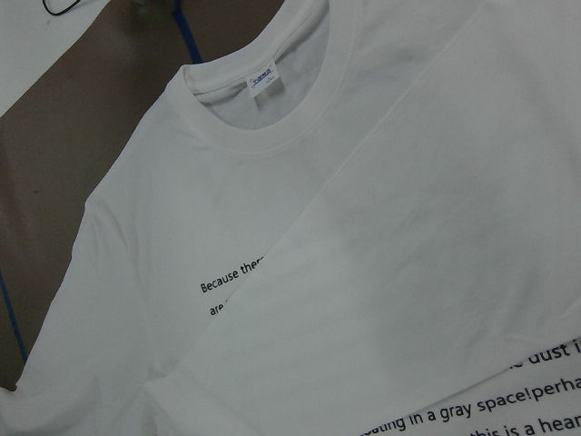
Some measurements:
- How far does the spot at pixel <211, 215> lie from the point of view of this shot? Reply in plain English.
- The camera is 39.5 centimetres from the spot at pixel <211, 215>.
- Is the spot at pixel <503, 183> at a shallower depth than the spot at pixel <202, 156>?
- Yep
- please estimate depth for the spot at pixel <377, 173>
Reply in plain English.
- 32.2 centimetres from the camera.
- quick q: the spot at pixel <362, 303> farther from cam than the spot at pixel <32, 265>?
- Nope
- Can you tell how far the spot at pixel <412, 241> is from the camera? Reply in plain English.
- It's about 31.2 centimetres away.
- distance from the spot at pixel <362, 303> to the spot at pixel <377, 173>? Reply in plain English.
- It comes to 10.3 centimetres.
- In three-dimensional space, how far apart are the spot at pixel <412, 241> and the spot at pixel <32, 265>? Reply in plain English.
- Best guess: 46.3 centimetres.
